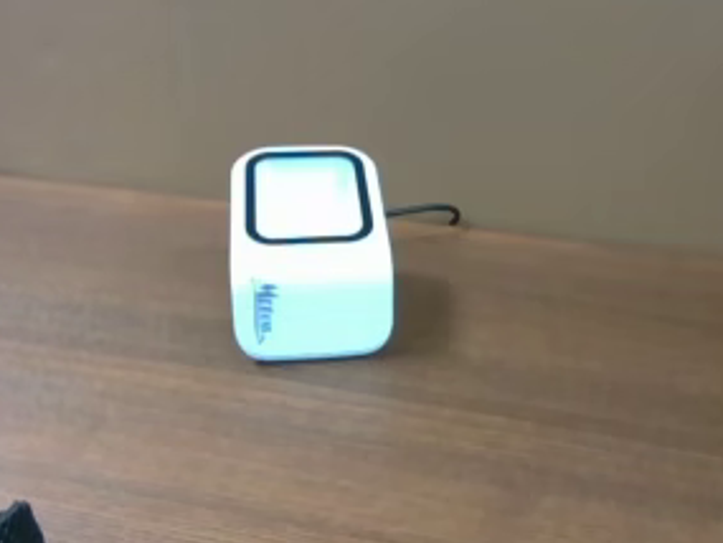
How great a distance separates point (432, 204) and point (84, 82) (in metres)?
0.298

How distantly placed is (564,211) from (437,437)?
265mm

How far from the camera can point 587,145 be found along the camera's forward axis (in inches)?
22.94

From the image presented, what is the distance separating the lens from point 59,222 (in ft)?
2.131

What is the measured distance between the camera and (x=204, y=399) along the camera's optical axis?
44.3 centimetres

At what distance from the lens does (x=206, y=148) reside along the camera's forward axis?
0.677 meters

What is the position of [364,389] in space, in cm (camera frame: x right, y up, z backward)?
(0.3, -6.3, -44.8)

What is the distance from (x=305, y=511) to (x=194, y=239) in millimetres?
299

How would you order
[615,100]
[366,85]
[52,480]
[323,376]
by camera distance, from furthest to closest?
[366,85]
[615,100]
[323,376]
[52,480]

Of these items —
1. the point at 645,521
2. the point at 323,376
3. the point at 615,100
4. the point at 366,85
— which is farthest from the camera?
the point at 366,85

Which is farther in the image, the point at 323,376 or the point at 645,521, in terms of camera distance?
the point at 323,376

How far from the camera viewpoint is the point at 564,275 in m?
0.561

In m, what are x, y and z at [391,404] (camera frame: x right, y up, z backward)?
(0.017, -0.069, -0.433)

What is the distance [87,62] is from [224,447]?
0.395 meters

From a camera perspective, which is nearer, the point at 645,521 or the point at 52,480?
the point at 645,521

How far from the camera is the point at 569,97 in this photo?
571mm

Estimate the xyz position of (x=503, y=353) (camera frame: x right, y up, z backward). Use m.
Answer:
(0.084, -0.048, -0.476)

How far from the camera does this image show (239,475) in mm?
388

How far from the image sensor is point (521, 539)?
13.67 inches

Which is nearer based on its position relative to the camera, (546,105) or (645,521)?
(645,521)

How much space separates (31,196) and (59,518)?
39.6 cm

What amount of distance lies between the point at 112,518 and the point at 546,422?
0.209m

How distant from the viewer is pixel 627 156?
1.891ft
